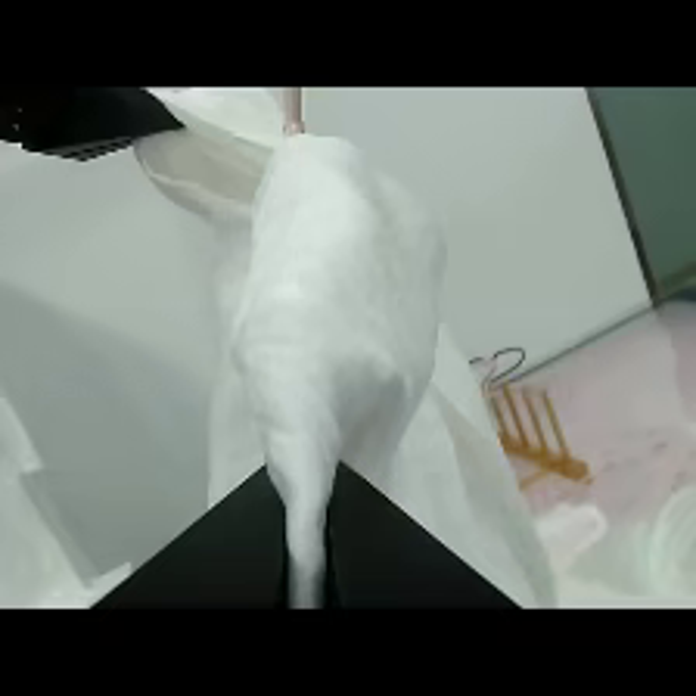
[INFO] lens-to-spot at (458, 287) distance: 1259 mm
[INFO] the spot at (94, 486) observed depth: 1167 mm
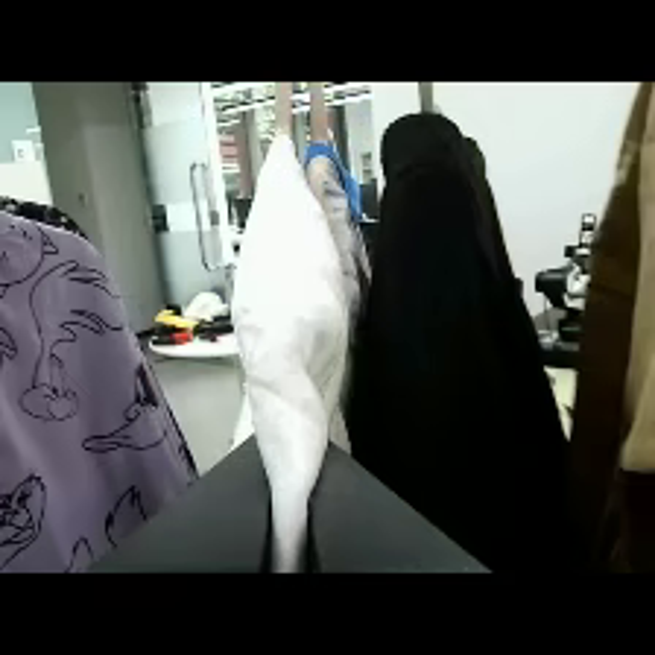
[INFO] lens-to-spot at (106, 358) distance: 730 mm
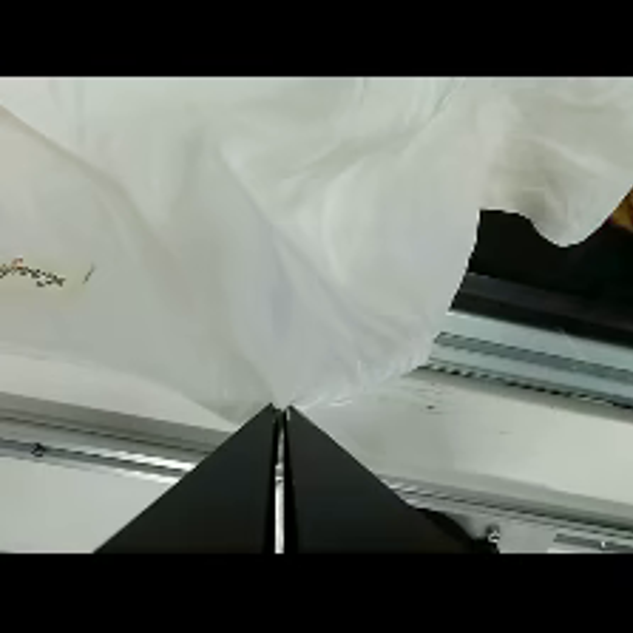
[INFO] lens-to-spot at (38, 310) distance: 349 mm
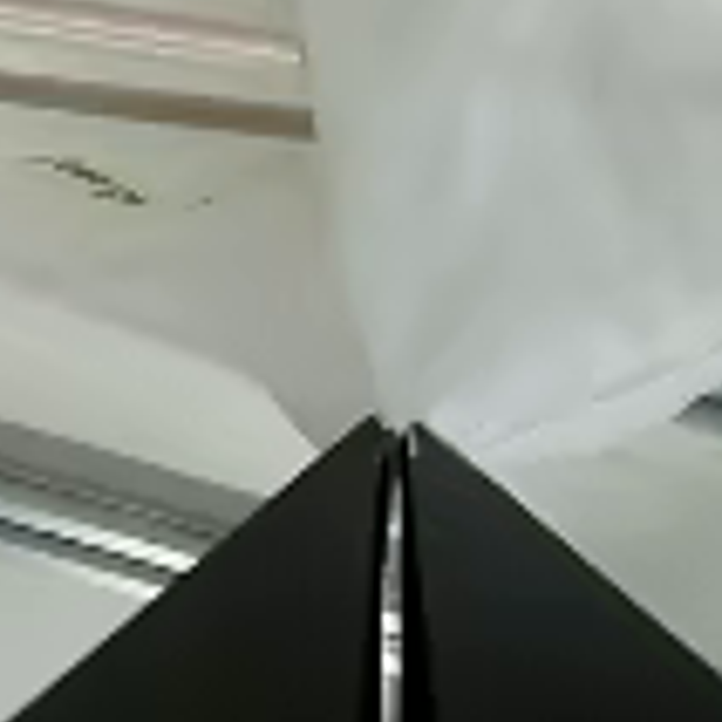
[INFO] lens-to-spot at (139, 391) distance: 441 mm
